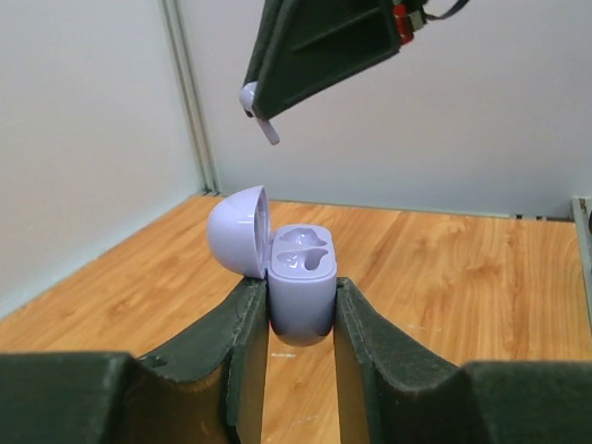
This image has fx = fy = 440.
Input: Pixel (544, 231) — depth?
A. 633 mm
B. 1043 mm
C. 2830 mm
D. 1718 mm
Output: A. 633 mm
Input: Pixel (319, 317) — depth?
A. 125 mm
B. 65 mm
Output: A. 125 mm
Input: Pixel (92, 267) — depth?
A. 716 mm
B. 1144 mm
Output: A. 716 mm
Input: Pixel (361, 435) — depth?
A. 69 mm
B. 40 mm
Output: A. 69 mm
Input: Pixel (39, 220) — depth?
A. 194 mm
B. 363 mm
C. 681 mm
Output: C. 681 mm
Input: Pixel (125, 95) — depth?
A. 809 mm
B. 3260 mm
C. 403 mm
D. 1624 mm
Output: A. 809 mm
